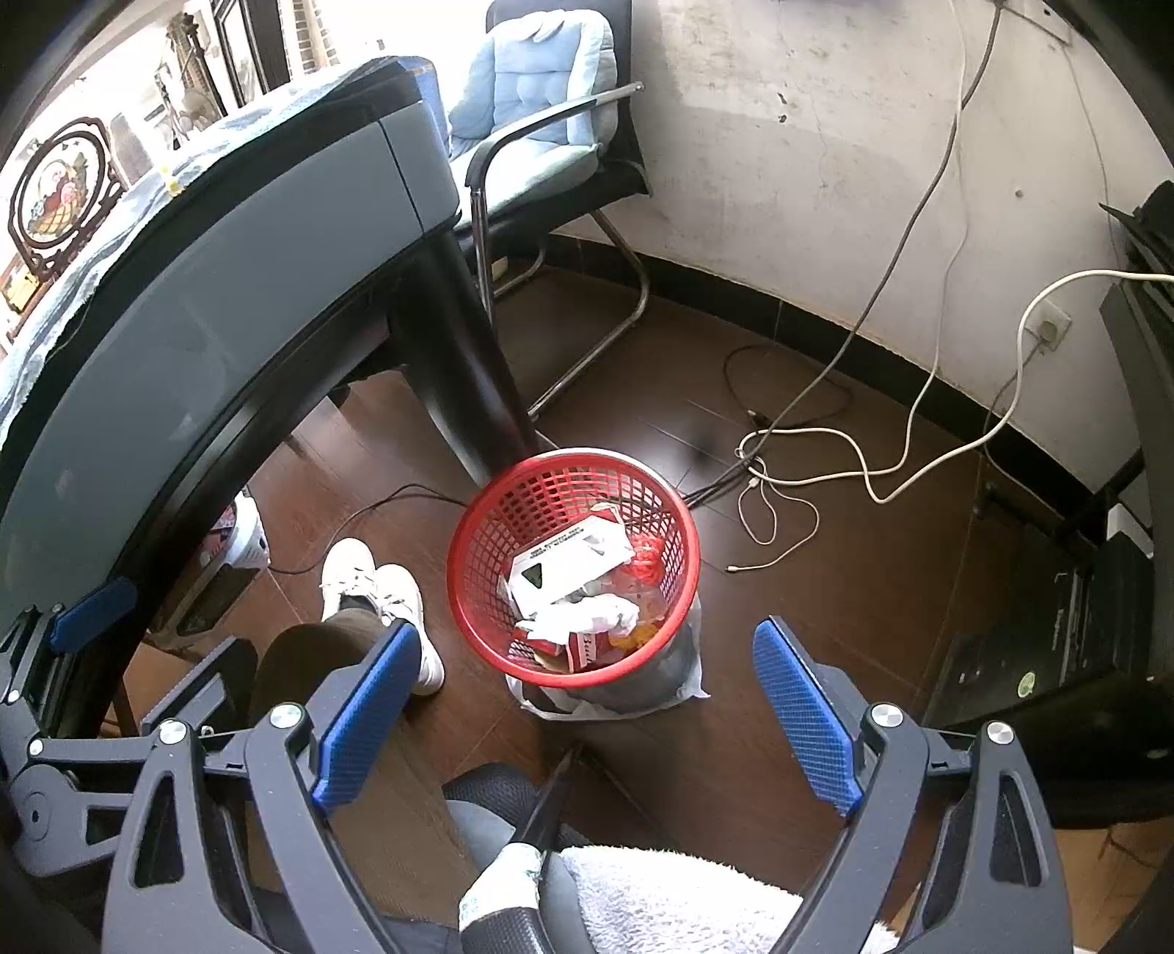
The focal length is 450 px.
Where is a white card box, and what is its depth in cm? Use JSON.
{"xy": [569, 562], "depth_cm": 40.6}
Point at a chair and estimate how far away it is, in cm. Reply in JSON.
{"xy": [544, 147], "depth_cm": 64.8}
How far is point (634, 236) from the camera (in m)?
1.02
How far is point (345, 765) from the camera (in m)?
0.06
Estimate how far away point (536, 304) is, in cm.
118.7
